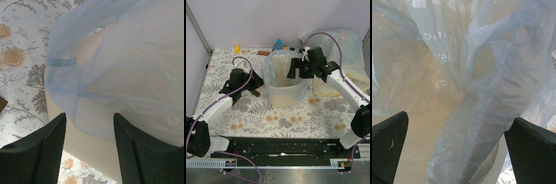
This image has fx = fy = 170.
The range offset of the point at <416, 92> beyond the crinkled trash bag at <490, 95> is 0.184 meters.
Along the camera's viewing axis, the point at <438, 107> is 0.299 meters out.
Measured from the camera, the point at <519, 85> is 0.104 meters away.
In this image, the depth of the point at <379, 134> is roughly 0.092 meters.
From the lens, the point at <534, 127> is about 0.102 meters away.
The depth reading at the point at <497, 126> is 0.107 meters.
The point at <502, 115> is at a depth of 0.107 meters.
